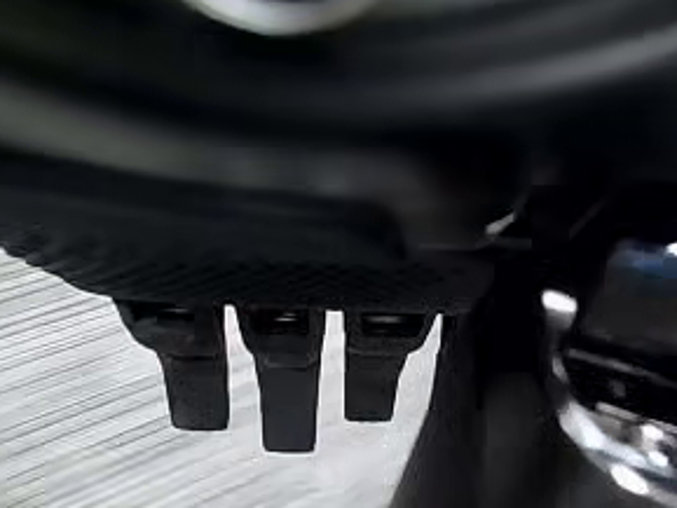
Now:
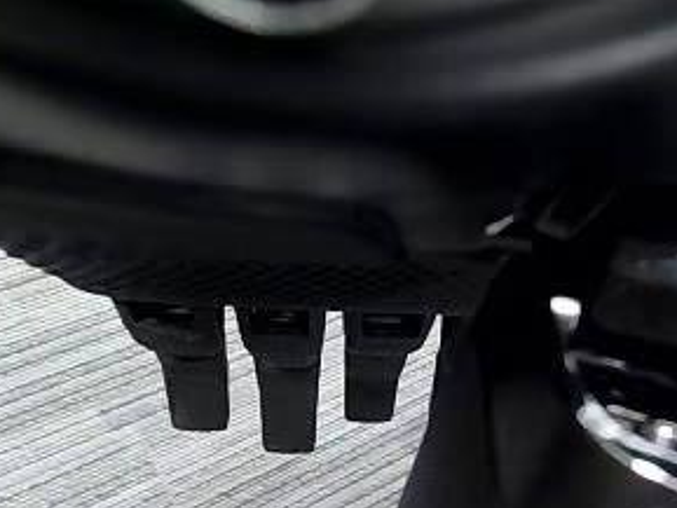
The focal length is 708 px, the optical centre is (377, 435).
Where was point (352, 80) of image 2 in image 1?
on the gripper
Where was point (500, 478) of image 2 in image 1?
on the gripper
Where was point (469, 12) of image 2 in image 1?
on the gripper
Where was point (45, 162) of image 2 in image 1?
on the gripper
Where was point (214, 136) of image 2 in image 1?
on the gripper
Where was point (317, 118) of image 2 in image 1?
on the gripper
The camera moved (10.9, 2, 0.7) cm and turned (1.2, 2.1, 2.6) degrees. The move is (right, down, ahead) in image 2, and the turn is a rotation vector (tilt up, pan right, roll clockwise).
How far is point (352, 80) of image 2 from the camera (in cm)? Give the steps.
Match in image 1: it moves with the camera, so can't triangulate
Depth by eye ≈ 5.4 cm
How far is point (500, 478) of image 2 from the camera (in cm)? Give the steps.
Match in image 1: it moves with the camera, so can't triangulate
Depth by eye ≈ 6.8 cm
